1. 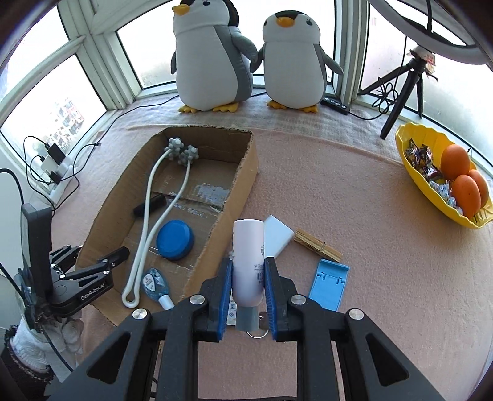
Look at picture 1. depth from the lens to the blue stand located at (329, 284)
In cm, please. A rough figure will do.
18

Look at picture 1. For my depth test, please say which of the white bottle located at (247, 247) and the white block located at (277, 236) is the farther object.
white block

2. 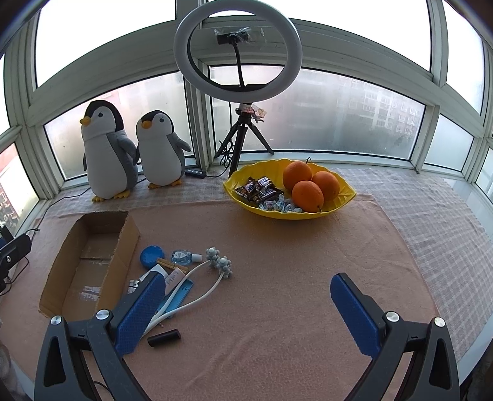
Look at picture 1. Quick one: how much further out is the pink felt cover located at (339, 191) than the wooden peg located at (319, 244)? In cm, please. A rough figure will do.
4

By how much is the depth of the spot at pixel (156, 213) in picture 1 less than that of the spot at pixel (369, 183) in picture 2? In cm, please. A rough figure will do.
29

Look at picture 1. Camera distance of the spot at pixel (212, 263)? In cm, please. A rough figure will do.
18

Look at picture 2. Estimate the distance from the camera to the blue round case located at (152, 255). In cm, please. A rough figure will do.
33

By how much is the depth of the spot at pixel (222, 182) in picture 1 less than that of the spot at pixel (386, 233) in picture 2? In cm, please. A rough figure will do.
12

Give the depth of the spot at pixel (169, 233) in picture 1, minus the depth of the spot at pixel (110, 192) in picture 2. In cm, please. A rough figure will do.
-26

